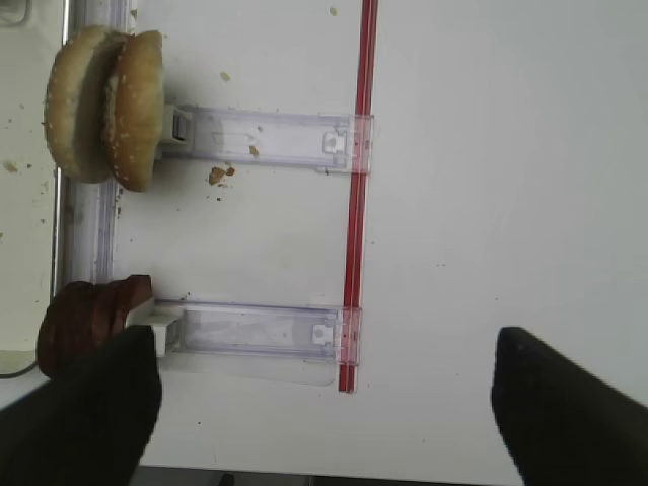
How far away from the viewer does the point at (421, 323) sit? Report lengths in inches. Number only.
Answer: 13.1
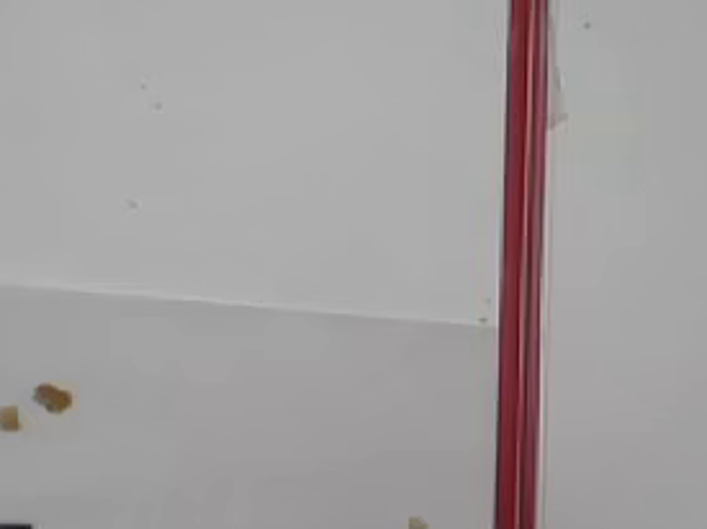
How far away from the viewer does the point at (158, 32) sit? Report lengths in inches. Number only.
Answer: 12.9
